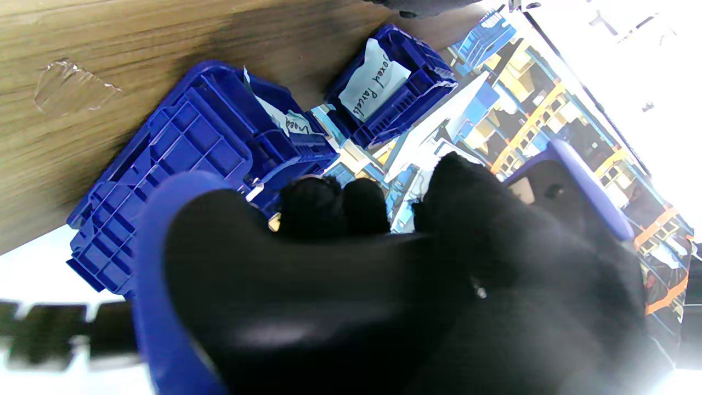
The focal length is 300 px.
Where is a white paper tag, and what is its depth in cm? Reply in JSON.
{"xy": [381, 75], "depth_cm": 55.6}
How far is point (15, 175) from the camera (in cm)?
27.5
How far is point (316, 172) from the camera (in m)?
0.479
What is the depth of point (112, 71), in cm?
25.7
